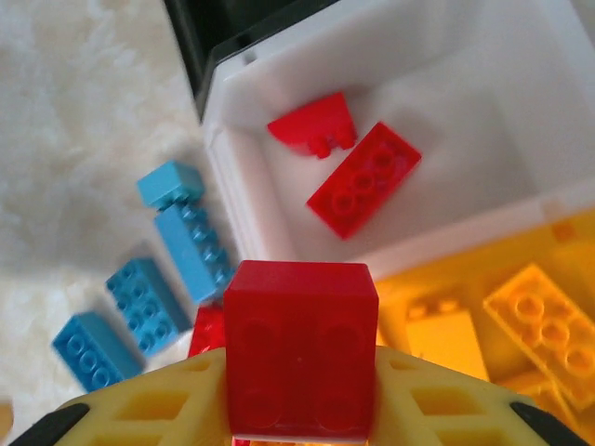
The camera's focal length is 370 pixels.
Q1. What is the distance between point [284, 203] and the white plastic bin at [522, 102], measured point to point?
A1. 14.4 centimeters.

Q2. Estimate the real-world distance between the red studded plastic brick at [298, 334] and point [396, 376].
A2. 2.1 centimeters.

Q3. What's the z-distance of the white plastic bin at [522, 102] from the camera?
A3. 18.3 centimeters.

